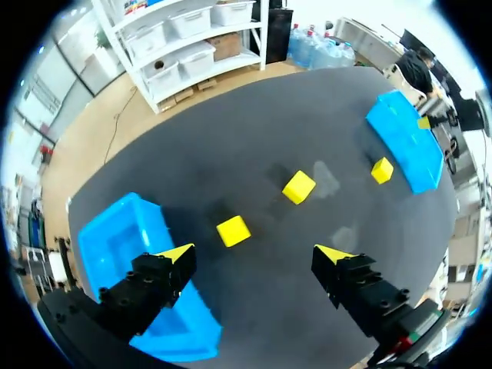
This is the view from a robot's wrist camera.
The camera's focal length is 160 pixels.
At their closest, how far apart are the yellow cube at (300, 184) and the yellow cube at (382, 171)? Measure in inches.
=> 5 in
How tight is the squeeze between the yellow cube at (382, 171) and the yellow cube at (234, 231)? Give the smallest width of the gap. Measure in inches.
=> 9 in
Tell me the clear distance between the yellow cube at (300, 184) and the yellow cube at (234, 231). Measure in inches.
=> 3 in
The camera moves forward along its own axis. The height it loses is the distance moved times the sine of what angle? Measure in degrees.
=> 73 degrees
